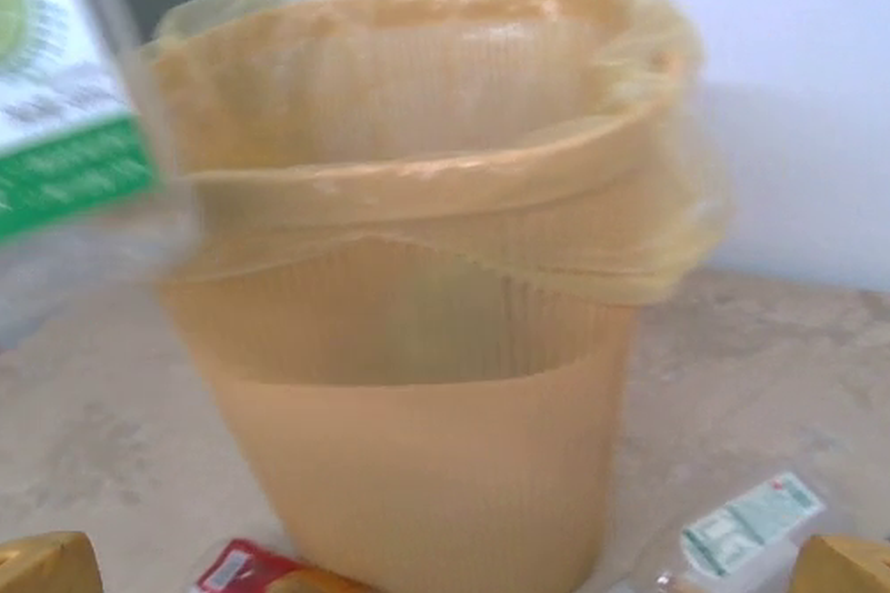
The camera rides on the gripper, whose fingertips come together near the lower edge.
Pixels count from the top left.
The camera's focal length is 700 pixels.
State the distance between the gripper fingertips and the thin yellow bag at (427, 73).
39 cm
